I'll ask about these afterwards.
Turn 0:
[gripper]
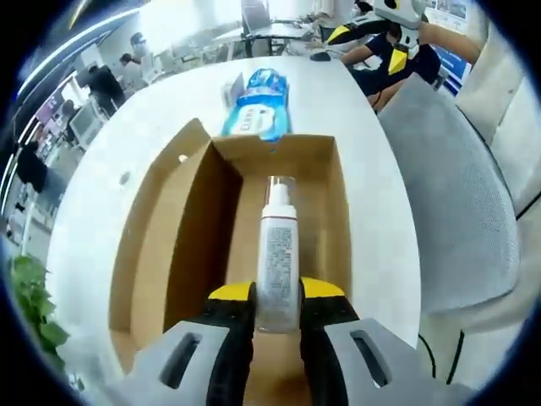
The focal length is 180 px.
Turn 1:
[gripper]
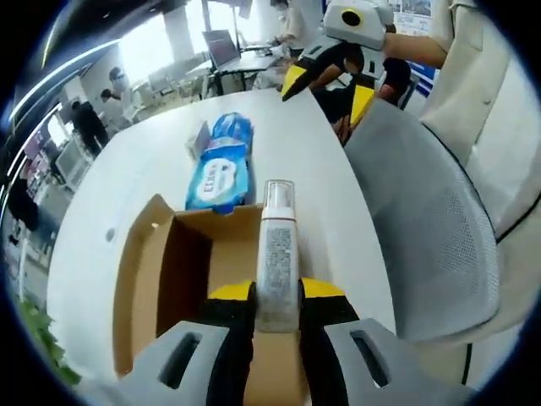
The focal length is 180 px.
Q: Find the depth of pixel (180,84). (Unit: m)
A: 1.830
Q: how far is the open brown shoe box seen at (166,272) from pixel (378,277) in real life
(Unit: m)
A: 0.297
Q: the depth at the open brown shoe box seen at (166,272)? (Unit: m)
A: 0.175
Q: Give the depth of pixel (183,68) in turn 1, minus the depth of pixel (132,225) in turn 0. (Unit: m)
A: 2.750
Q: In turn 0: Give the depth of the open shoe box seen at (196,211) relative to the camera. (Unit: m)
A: 0.179
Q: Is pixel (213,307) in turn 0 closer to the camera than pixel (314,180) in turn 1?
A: Yes
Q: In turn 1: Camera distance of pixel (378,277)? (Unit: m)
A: 0.226
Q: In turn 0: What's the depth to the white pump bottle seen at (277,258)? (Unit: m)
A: 0.114
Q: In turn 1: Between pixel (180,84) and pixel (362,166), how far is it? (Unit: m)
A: 2.644
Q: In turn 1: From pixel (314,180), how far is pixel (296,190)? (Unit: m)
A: 0.046
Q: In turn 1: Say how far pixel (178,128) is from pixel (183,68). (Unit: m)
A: 4.263
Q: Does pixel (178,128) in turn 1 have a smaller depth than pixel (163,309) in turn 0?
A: No
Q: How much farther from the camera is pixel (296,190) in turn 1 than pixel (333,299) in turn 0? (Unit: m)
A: 0.259
